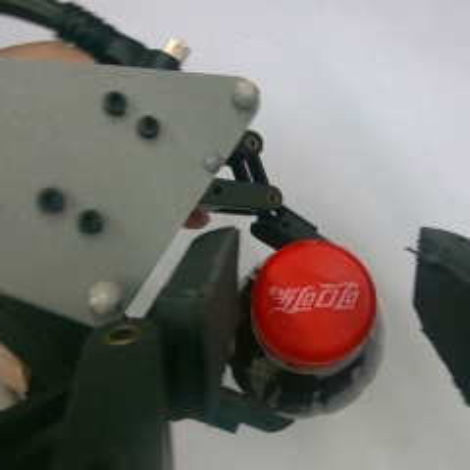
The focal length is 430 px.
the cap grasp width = 2.6 centimeters.
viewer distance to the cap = 8.8 centimeters.
